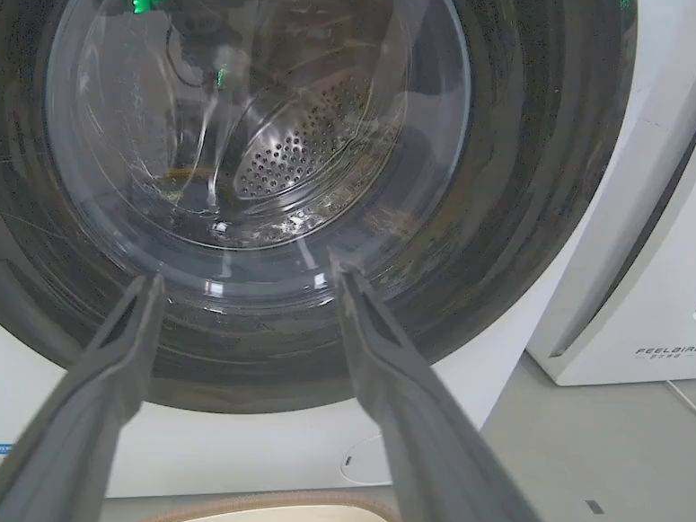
Ranking the steel drum at (308, 147) and the spot at pixel (459, 4) by depth, the farther comes out as the steel drum at (308, 147).
From the viewpoint, the spot at pixel (652, 430) is farther than the spot at pixel (603, 20) by approximately 54.4 centimetres.
As far as I can tell, the spot at pixel (303, 218) is 40.3 centimetres from the camera.
The spot at pixel (295, 234) appears at a camera distance of 40.5 centimetres.
